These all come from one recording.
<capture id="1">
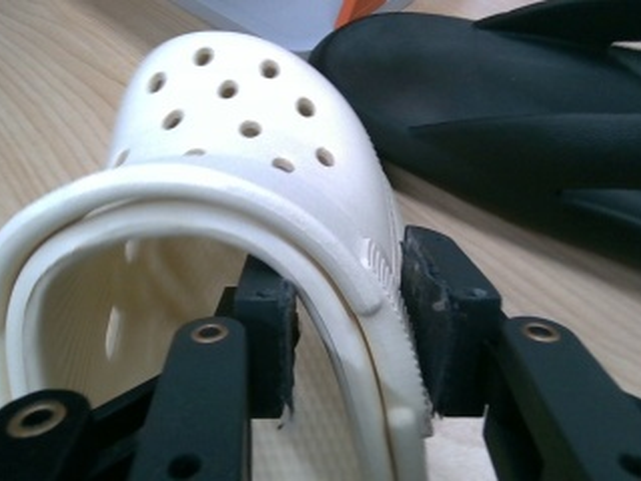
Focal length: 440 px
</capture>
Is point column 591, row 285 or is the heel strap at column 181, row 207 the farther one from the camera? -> Point column 591, row 285.
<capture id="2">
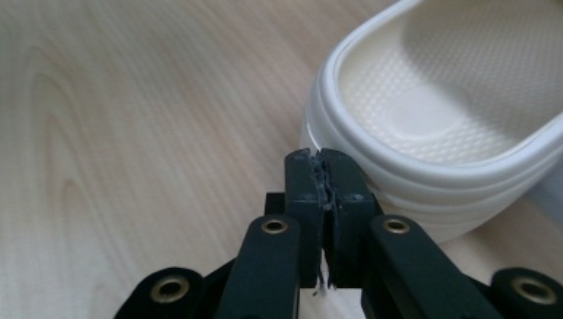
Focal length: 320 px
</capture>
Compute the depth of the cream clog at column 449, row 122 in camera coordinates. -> 0.163m.
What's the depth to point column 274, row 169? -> 0.163m.
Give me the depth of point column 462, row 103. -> 0.168m.
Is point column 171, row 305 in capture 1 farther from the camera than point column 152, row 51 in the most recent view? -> No.
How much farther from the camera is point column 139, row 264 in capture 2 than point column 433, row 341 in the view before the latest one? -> 0.061m.
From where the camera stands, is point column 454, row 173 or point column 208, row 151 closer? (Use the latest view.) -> Point column 454, row 173.
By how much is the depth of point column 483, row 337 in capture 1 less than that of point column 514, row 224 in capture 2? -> 0.068m.
